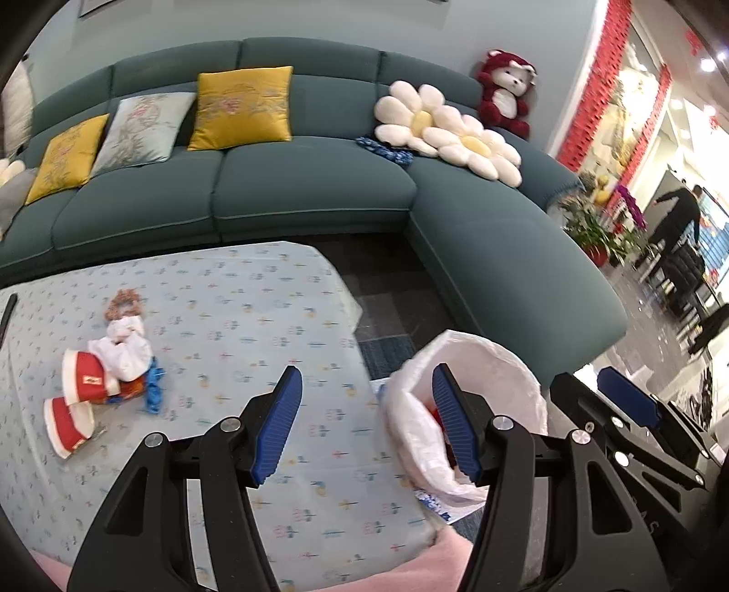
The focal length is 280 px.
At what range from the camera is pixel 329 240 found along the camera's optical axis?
1244 millimetres

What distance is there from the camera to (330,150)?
0.959 metres

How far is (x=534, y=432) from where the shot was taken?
0.336 m

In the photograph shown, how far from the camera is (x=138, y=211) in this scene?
636 mm

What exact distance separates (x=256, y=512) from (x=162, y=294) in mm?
360

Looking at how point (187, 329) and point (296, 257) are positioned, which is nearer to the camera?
point (187, 329)

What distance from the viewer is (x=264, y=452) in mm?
75

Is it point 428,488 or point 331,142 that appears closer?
point 428,488

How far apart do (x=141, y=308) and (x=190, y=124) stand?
99.4cm

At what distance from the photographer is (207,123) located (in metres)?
0.840

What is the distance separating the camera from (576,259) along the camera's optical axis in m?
0.814

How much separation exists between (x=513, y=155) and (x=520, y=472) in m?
1.543

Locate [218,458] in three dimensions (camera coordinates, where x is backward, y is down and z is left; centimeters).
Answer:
(-6.3, 4.7, 4.3)

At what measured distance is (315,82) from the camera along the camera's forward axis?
1.037 m

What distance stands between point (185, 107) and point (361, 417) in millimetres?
1307

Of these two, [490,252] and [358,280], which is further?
[358,280]

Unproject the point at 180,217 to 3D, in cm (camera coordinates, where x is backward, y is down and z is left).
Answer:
(-70.3, -24.0, 56.9)

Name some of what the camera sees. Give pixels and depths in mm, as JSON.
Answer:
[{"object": "white-lined trash bin", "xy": [479, 364], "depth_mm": 442}, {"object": "table", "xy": [255, 318], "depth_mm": 393}]
